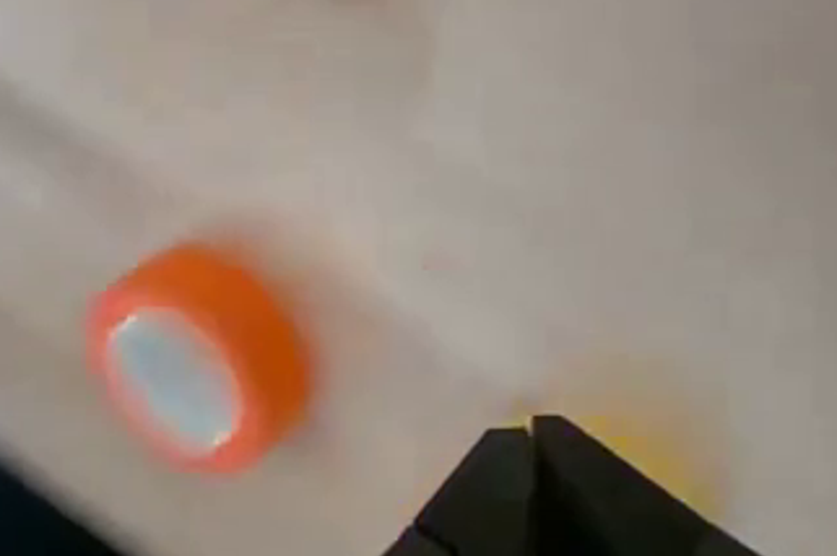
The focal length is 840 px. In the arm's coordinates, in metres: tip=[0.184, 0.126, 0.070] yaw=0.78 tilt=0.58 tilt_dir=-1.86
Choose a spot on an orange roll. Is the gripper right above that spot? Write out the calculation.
Orange roll: pixel (204, 354)
Where the gripper would land: (689, 212)
Error right in the picture ≈ -0.109 m
Error up in the picture ≈ -0.059 m
Picture right, in the arm's axes = (cos(yaw), sin(yaw)) = (cos(0.78), sin(0.78)) = (0.711, 0.703)
Picture up, in the arm's axes = (-sin(yaw), cos(yaw)) = (-0.703, 0.711)
Move = error right × picture right + error up × picture up = -0.109 × (0.711, 0.703) + (-0.059) × (-0.703, 0.711) = (-0.036, -0.119) m
Target = tip + move = (0.184, 0.126) + (-0.036, -0.119) = (0.148, 0.007) m
Distance to move = √((-0.036)² + (-0.119)²) = 0.124 m
Lined up (within 0.02 m)? 0.124 ≥ 0.02, so no
